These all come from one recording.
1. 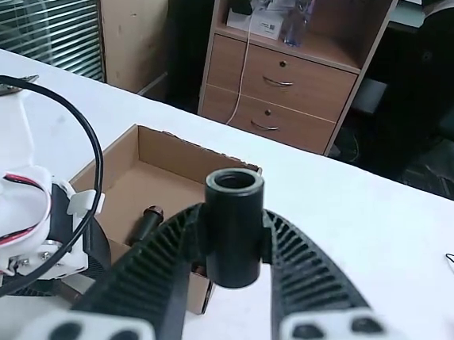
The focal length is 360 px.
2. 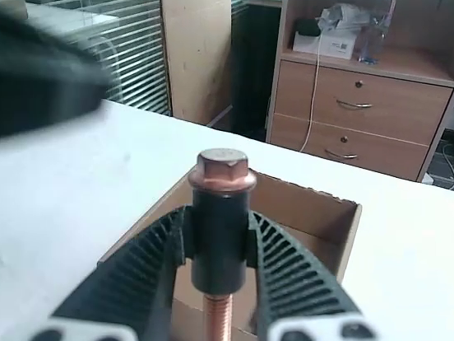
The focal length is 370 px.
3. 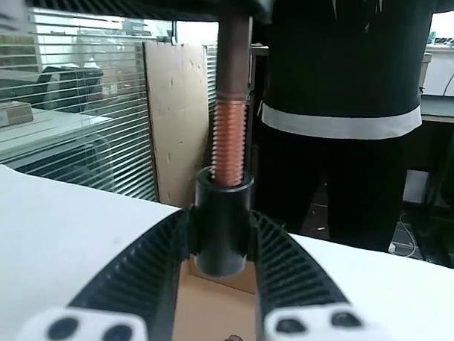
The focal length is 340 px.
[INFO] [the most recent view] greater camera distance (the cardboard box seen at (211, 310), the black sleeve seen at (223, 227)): the cardboard box
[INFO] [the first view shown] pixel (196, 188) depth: 17.6 inches
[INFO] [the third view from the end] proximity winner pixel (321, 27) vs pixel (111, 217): pixel (111, 217)
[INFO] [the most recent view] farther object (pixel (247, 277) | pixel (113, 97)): pixel (113, 97)
